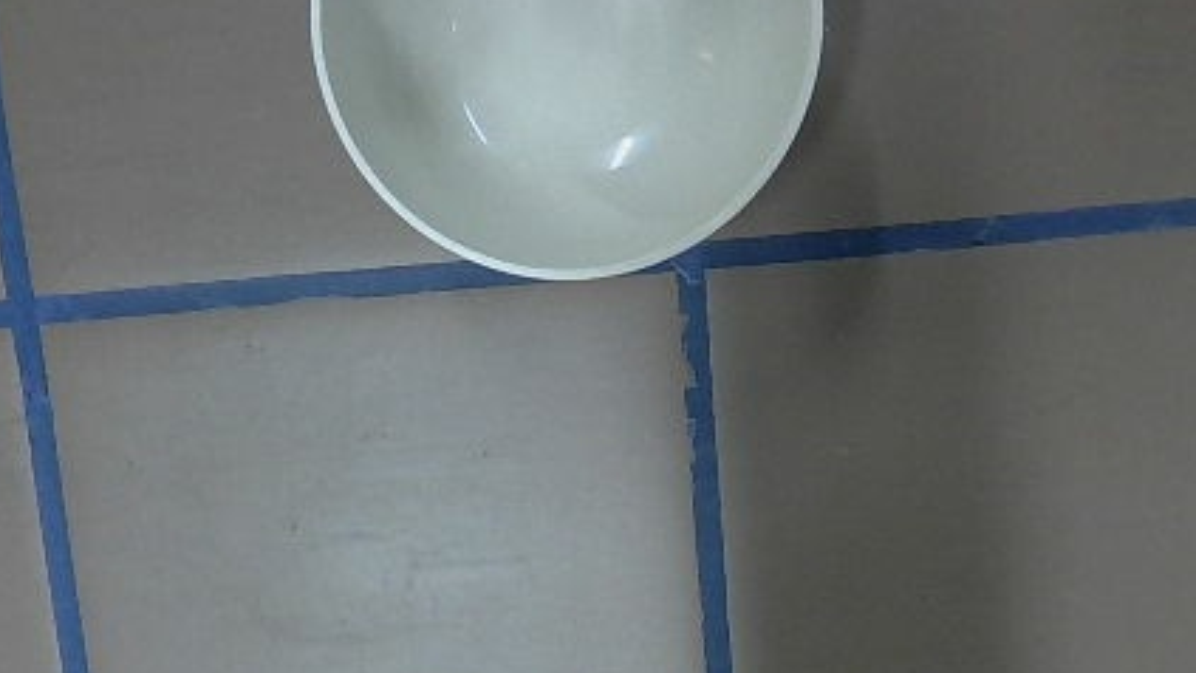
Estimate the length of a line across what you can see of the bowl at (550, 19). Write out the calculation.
Actual span ≈ 15.0 cm
Edges: (312, 19), (821, 19)
Apparent span = 821 - 312 = 509 px
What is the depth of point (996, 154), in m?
0.46
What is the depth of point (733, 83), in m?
0.43
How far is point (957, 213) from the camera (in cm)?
45.8
